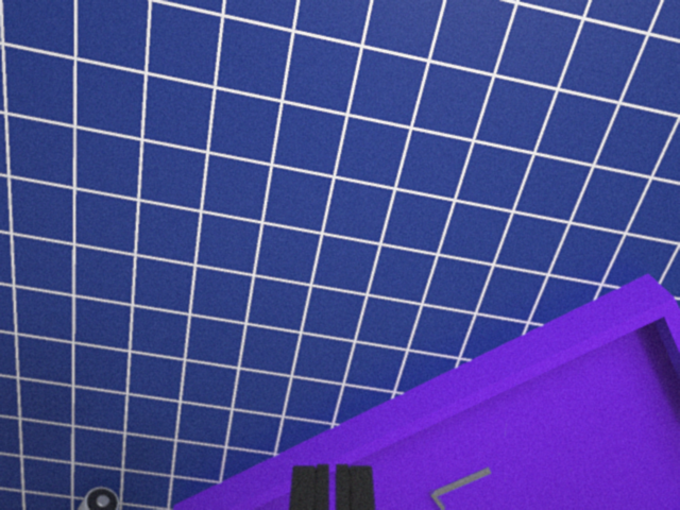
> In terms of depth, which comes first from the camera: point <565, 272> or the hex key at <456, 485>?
point <565, 272>
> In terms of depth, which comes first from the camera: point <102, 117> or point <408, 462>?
point <102, 117>
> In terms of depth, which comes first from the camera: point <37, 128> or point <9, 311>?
point <37, 128>
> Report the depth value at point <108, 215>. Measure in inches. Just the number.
9.6
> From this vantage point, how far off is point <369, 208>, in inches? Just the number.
9.6
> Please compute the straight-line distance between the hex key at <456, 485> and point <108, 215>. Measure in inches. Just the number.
8.9
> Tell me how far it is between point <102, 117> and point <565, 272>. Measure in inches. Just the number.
8.3
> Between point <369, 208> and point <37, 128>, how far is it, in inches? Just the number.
5.4
